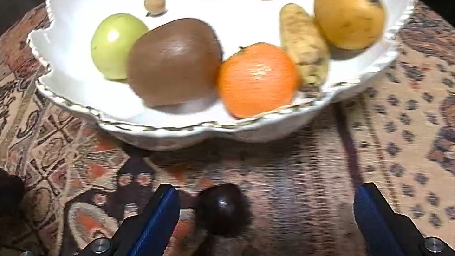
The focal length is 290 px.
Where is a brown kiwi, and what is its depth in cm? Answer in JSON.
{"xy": [175, 61], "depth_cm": 15.5}
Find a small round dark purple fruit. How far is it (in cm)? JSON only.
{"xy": [221, 208], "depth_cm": 13.2}
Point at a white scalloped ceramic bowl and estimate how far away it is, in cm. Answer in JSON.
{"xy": [76, 9], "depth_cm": 20.1}
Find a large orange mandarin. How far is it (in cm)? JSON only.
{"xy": [258, 79], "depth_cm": 15.5}
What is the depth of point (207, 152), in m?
0.175
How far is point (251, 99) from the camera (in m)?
0.156
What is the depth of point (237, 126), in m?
0.113
